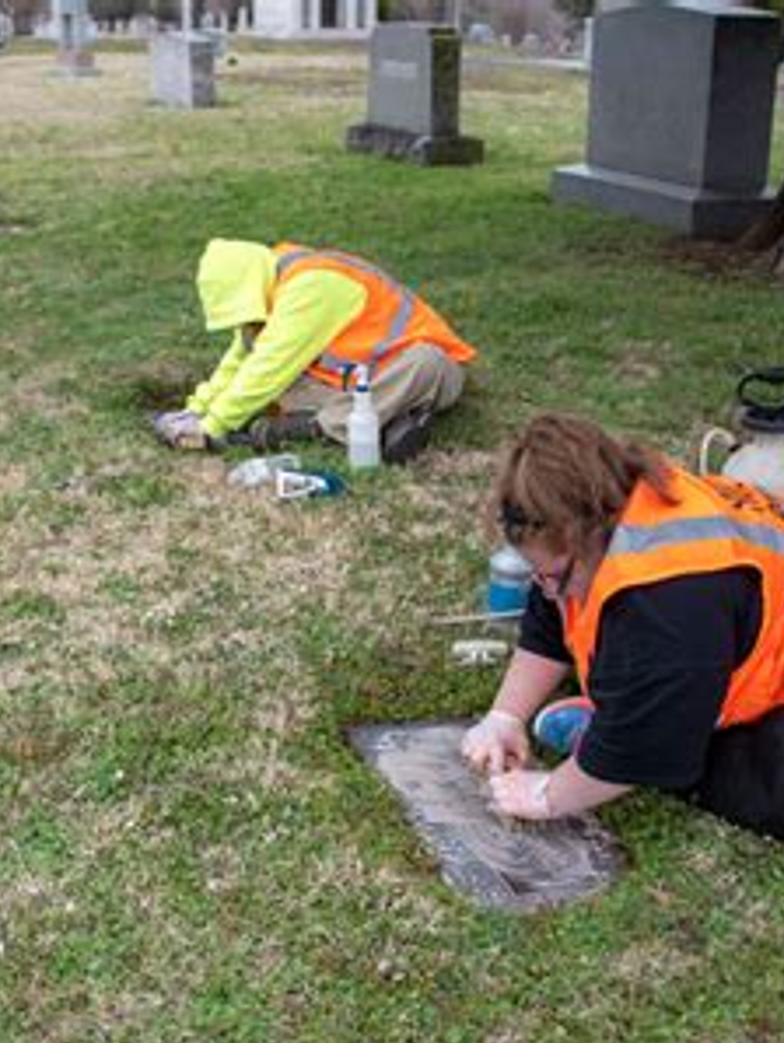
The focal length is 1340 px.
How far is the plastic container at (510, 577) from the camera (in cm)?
413.7
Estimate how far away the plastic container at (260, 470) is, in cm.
516.8
